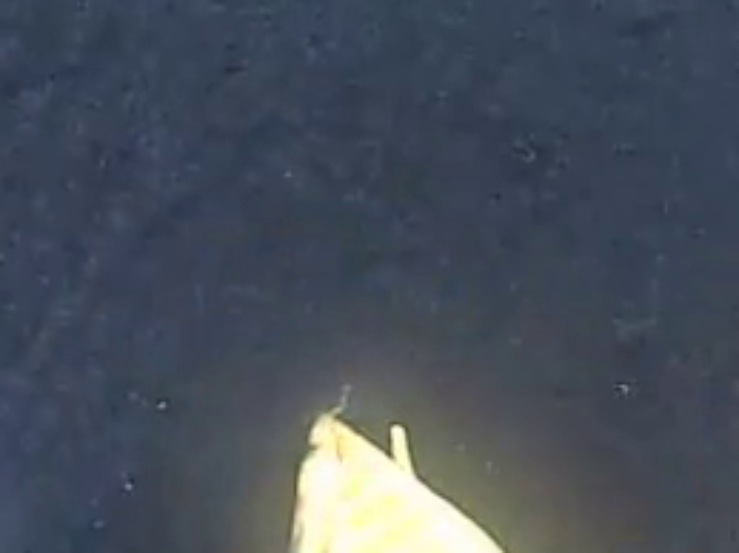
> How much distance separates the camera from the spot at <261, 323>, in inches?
7.2 in
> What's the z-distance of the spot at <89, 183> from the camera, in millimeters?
183 mm
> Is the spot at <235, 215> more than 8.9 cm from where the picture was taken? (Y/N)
Y
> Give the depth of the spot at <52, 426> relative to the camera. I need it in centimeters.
16.7 cm
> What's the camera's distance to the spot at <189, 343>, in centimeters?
17.9 cm
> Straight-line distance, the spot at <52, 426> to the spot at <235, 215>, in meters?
0.042 m
